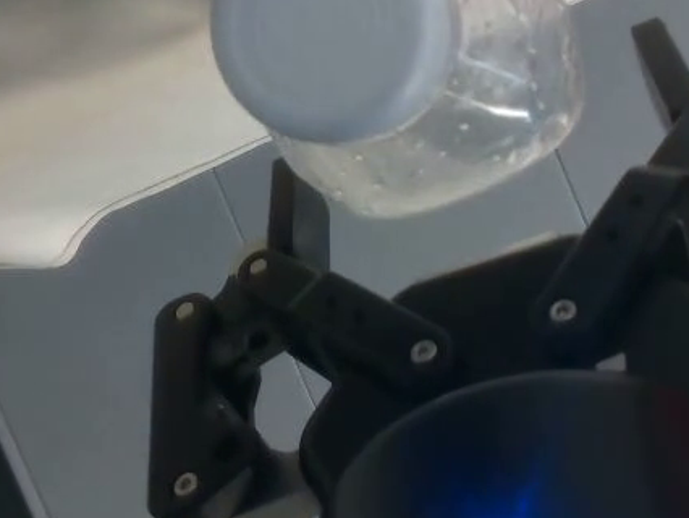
**Question:** Camera-wise, the cap near (330, 18) or the spot at pixel (80, 496), which is closer?
**Answer:** The cap near (330, 18).

**Question:** Camera-wise, the spot at pixel (71, 91) or the spot at pixel (587, 120), which is closer?
**Answer:** The spot at pixel (71, 91).

**Question:** Camera-wise, the spot at pixel (67, 463) or the spot at pixel (130, 175), which is closer?
**Answer:** The spot at pixel (130, 175).

**Question:** Report the depth value at the spot at pixel (597, 152).
**Answer:** ~1110 millimeters.

**Question:** Depth of the spot at pixel (550, 195) from the viewer?
**Answer:** ~1118 millimeters.

